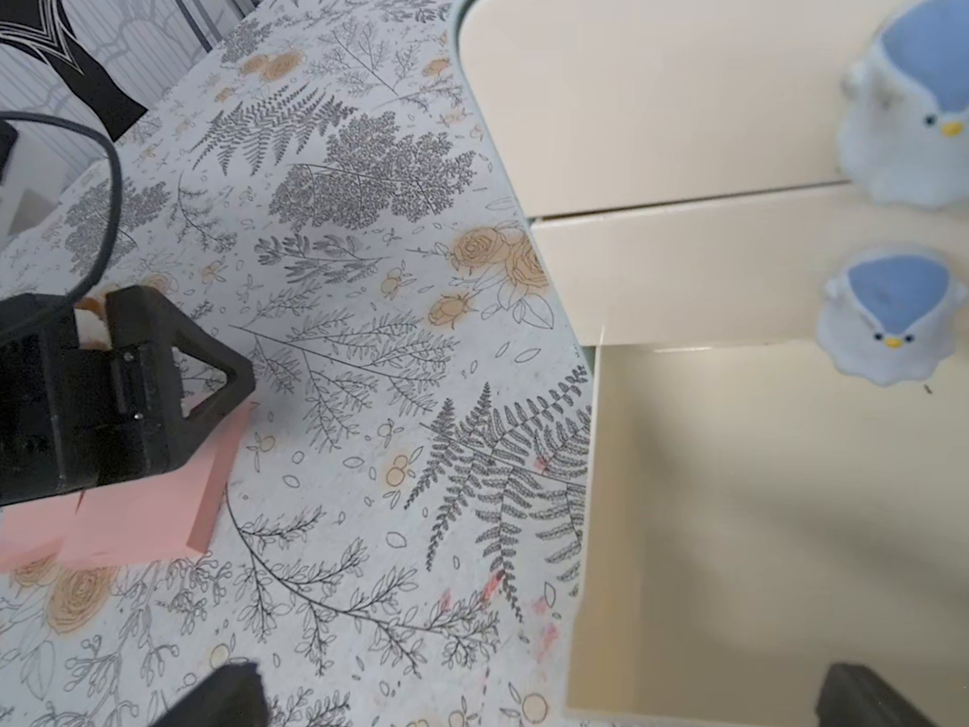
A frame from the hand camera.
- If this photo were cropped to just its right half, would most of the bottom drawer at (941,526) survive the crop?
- yes
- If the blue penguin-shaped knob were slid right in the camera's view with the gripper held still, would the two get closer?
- no
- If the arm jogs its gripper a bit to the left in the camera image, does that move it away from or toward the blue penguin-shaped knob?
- away from
